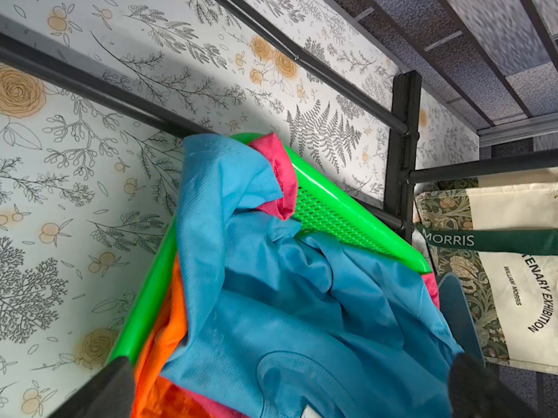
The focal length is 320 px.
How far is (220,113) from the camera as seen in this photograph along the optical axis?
1.176ft

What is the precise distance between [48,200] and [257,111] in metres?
0.230

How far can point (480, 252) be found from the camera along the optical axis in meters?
0.556

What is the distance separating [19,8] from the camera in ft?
0.825

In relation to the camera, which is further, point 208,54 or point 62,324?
point 208,54

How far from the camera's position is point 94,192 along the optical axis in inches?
11.05

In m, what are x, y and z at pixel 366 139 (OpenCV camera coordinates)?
(0.146, -0.110, 0.524)

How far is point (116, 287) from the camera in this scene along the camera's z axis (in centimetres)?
29.0

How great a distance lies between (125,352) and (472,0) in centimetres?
63.6

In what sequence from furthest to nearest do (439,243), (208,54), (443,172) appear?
(439,243) > (443,172) > (208,54)

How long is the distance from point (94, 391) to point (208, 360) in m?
0.164

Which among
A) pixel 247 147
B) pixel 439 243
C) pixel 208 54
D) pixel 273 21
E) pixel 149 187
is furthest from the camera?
pixel 439 243

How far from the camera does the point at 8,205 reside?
9.70 inches

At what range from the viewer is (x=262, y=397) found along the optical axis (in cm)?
24.7

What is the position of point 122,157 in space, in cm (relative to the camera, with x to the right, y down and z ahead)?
(-14.3, -4.5, 29.5)

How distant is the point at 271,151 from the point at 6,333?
233mm

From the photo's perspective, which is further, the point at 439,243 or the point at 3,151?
the point at 439,243

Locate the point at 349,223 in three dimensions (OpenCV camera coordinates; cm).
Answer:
(8.1, 1.4, 36.4)

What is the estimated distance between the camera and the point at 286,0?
1.398 feet

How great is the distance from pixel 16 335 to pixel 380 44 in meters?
0.641

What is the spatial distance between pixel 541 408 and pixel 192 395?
2.714 ft

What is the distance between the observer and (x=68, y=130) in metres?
0.270
